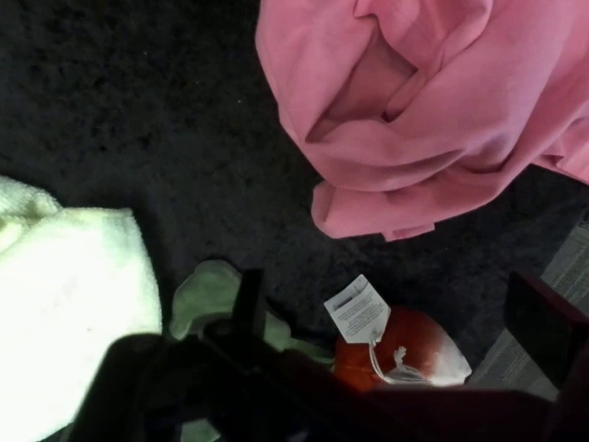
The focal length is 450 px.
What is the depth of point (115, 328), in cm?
26.6
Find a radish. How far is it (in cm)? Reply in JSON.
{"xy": [423, 333], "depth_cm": 26.4}
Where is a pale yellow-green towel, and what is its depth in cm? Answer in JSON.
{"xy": [43, 301], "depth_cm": 23.5}
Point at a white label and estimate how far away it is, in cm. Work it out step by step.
Pixel: (359, 310)
Edges: (338, 331), (381, 297)
Apparent size = sqrt((381 - 338)^2 + (331 - 297)^2) = 55 px
True size ≈ 3.3 cm
Depth = focal length * true size / apparent size = 450 * 3.3 / 55 = 27.0 cm
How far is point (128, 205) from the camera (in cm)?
28.2
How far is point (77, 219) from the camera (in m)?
0.241
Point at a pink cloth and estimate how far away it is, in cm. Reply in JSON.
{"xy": [448, 135], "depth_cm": 19.1}
